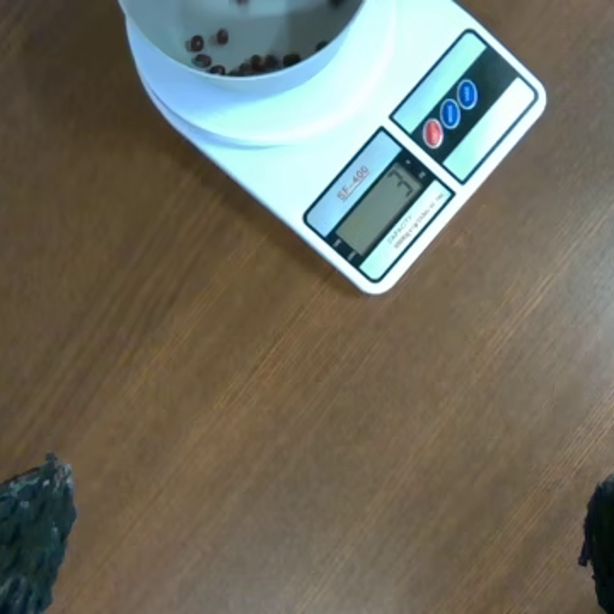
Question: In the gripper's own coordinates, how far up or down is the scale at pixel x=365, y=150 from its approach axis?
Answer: 1.6 centimeters up.

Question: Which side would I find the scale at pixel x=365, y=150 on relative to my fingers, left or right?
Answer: Right.

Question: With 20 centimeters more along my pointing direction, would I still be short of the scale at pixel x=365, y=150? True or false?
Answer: True.

